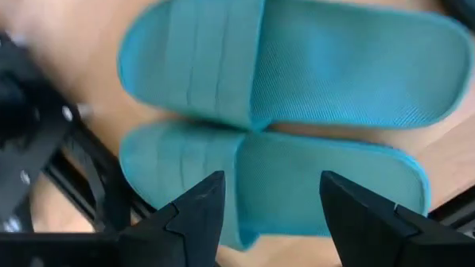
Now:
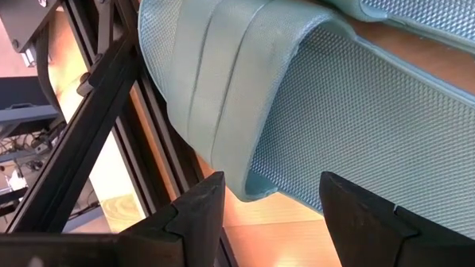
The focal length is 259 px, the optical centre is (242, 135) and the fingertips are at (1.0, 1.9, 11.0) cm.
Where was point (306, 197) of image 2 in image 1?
[284, 230]
